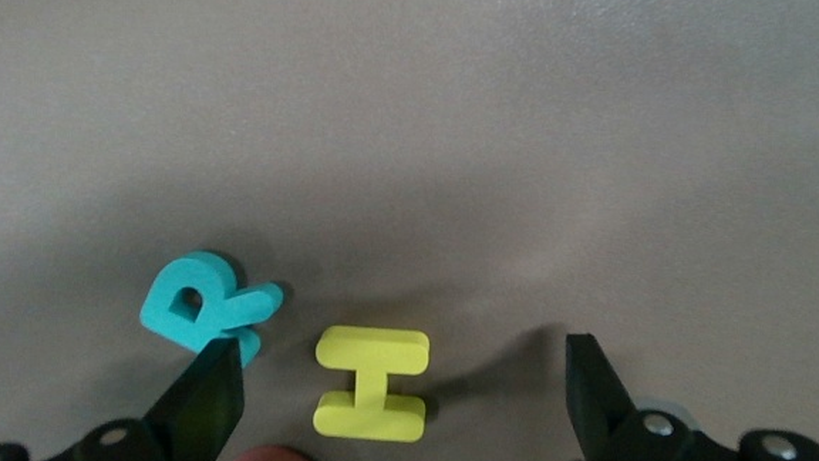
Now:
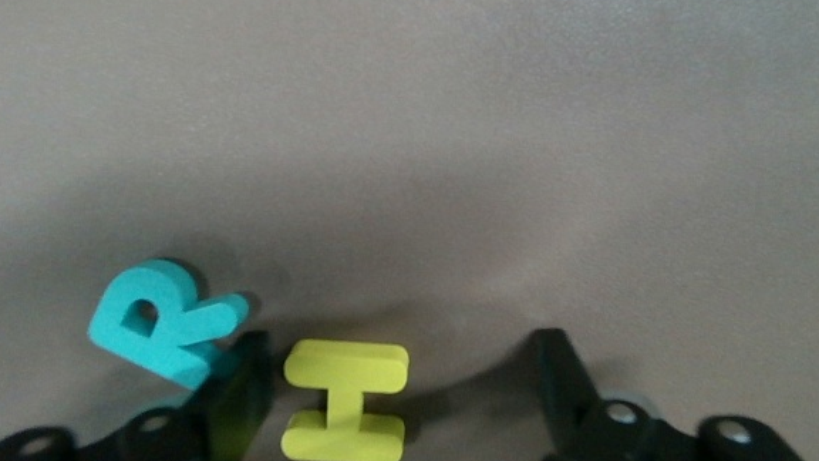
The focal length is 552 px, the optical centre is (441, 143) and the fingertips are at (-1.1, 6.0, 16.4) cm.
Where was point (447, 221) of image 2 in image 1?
[465, 217]
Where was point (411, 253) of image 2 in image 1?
[432, 247]
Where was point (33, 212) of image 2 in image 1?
[89, 207]
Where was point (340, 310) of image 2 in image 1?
[368, 298]
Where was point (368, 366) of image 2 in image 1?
[391, 350]
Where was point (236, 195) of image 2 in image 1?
[272, 193]
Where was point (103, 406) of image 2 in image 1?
[151, 385]
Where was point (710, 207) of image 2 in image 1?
[708, 205]
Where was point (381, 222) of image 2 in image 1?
[405, 218]
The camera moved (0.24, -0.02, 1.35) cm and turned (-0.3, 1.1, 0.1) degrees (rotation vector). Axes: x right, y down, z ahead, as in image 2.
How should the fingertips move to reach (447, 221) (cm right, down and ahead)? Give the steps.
In image 1: (465, 217)
Lens distortion: small
Corrected for the turn = (465, 217) rotated by (0.3, -1.1, -0.1) degrees = (455, 214)
Disparity in x = 455 - 447 = 8 px, too small to triangulate
Depth by eye ≈ 14.5 cm
Right of the camera = (x - centre x) * depth / focal length = (447 - 441) * 14.5 / 552 = 0.2 cm
Down from the camera = (y - centre y) * depth / focal length = (221 - 143) * 14.5 / 552 = 2.0 cm
From the fingertips = (right, down, depth) - fingertips = (0.2, 2.0, 14.5) - (-1.1, 6.0, 16.4) = (1.3, -4.0, -1.9) cm
If I closed now, would that point be between the fingertips? no
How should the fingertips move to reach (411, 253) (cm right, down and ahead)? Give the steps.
In image 1: (432, 247)
Lens distortion: small
Corrected for the turn = (432, 247) rotated by (0.3, -1.1, -0.1) degrees = (422, 244)
Disparity in x = 422 - 411 = 11 px
Pixels from centre = 422 - 441 = -19 px
Depth = (focal length * move right - pixels from centre * move ahead) / disparity = (552 * 0.24 - (-19) * 1.35) / 11 = (132.48 - (-25.65)) / 11 = 158.13 / 11 = 14.4 cm
Right of the camera = (x - centre x) * depth / focal length = (411 - 441) * 14.4 / 552 = -0.8 cm
Down from the camera = (y - centre y) * depth / focal length = (253 - 143) * 14.4 / 552 = 2.9 cm
From the fingertips = (right, down, depth) - fingertips = (-0.8, 2.9, 14.4) - (-1.1, 6.0, 16.4) = (0.3, -3.1, -2.0) cm
If I closed now, would that point be between the fingertips? no
